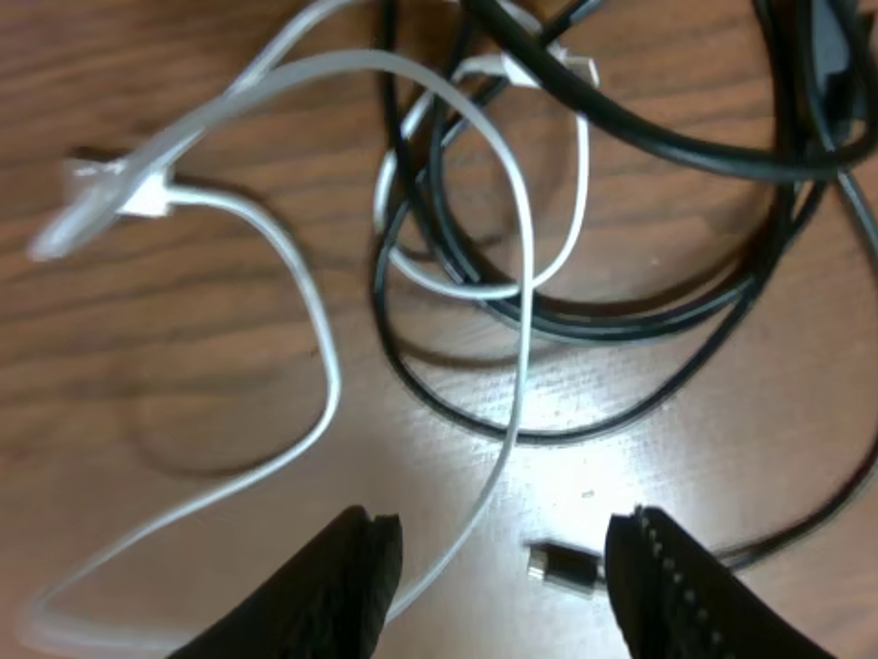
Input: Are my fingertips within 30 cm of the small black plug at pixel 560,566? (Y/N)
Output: Y
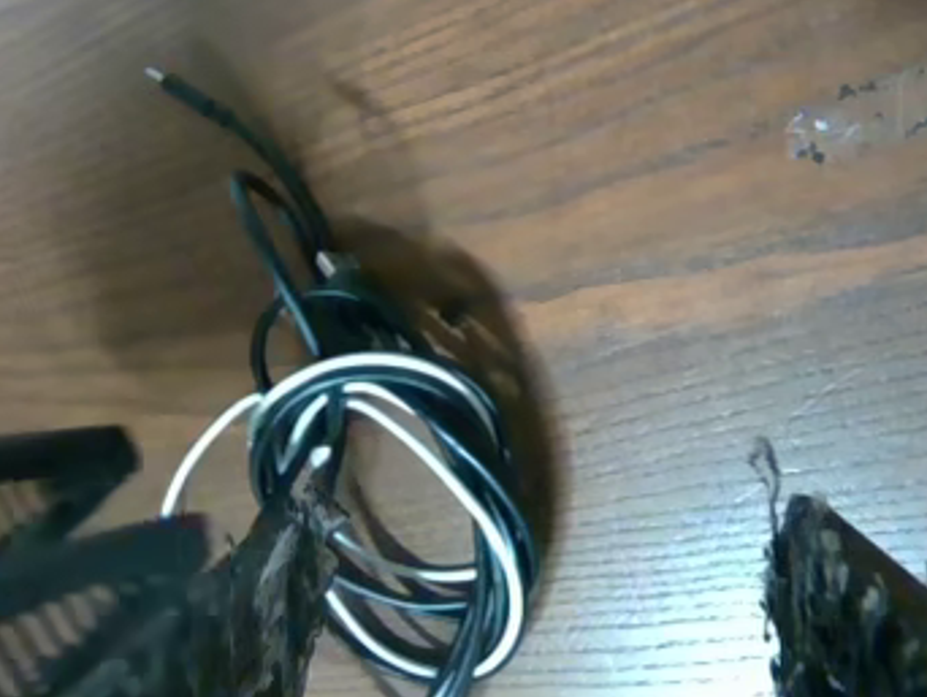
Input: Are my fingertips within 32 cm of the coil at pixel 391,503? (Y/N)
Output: Y
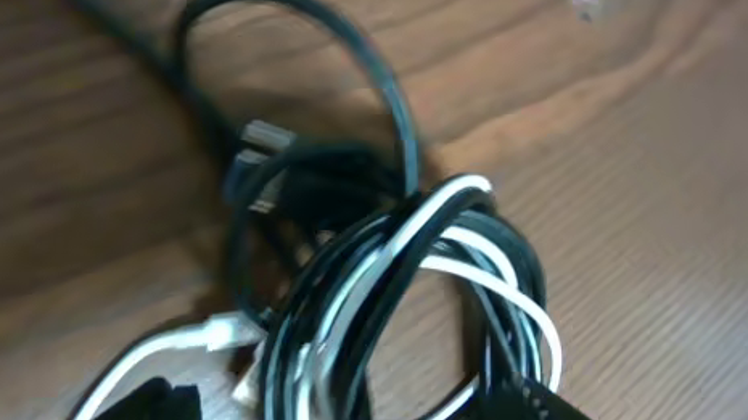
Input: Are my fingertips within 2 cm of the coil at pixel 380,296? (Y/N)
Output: N
